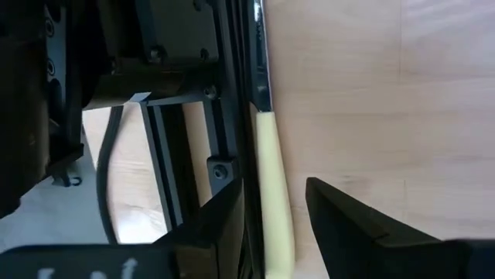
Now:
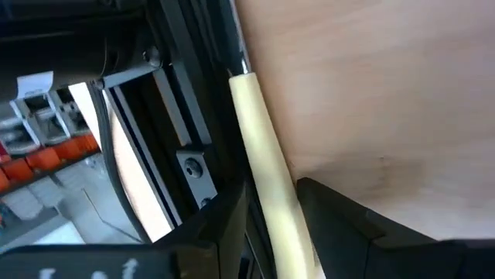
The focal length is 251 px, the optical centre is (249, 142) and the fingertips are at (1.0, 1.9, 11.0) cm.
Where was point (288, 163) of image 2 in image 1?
[287, 178]
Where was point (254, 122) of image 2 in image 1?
[268, 147]
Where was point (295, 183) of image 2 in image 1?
[290, 193]
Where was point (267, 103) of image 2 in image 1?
[279, 133]
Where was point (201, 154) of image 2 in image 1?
[230, 162]
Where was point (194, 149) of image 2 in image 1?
[224, 158]
